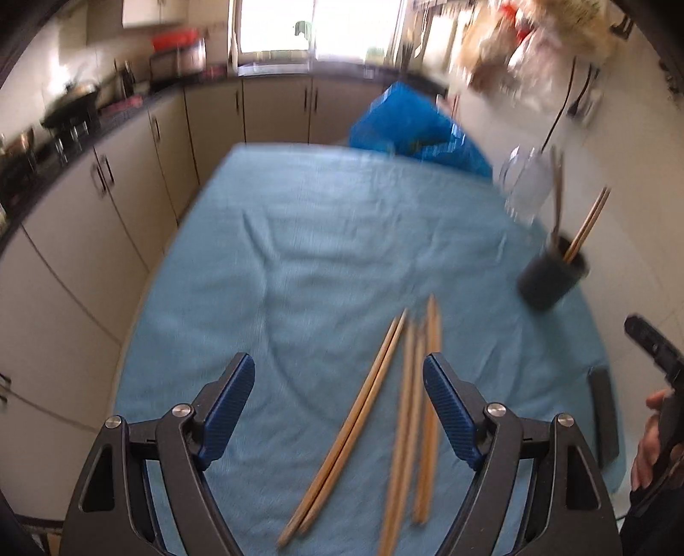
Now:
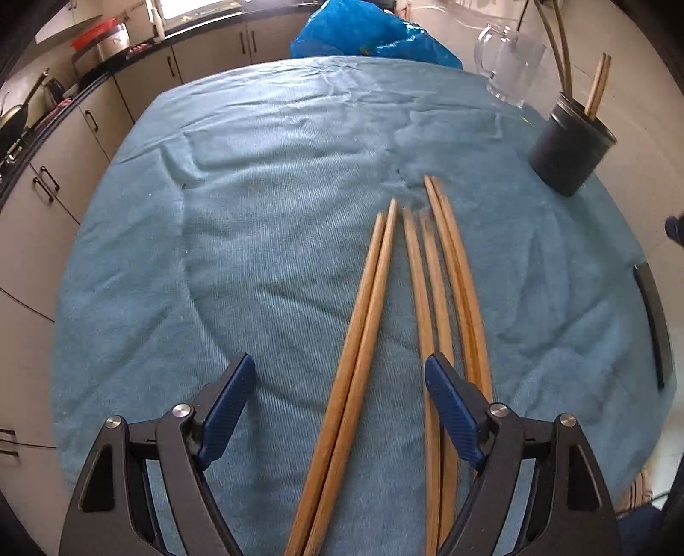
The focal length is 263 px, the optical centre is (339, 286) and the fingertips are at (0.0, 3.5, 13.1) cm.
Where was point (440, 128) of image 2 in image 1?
[452, 253]
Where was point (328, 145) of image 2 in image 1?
[370, 256]
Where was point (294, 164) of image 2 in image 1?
[345, 267]
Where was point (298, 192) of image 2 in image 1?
[345, 291]
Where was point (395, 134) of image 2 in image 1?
[418, 254]
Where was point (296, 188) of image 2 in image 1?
[344, 288]
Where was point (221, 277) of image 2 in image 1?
[291, 339]
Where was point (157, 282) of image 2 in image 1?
[241, 328]
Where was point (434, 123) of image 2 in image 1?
[448, 248]
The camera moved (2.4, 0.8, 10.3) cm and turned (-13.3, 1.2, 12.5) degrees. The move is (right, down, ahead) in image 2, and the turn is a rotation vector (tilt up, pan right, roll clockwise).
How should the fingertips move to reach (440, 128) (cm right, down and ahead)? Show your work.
Match in image 1: (452, 253)
Lens distortion: too large to triangulate
Estimated depth ≈ 22.6 cm
Right of the camera ≈ 10.7 cm
Down from the camera ≈ -16.7 cm
Offset = (right, down, depth) - fingertips = (10.7, -16.7, 22.6) - (0.0, 3.5, 13.1) = (10.7, -20.2, 9.5) cm
Would closing now pinch that exact spot? no
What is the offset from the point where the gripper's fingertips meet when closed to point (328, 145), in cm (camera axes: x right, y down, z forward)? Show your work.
Match in image 1: (370, 256)
Lens distortion: too large to triangulate
Estimated depth ≈ 19.9 cm
Right of the camera ≈ -0.9 cm
Down from the camera ≈ -11.9 cm
Offset = (right, down, depth) - fingertips = (-0.9, -11.9, 19.9) - (0.0, 3.5, 13.1) = (-0.9, -15.4, 6.8) cm
Would closing now pinch that exact spot? no
